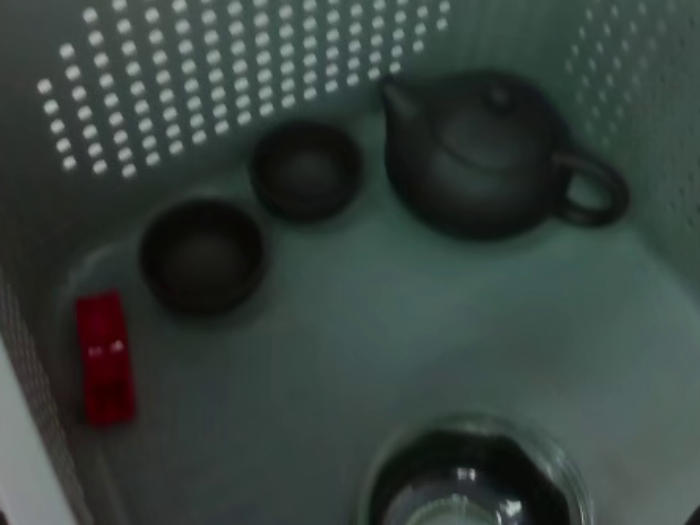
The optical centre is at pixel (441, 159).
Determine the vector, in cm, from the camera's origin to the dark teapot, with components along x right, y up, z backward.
(1.6, 0.2, -38.5)
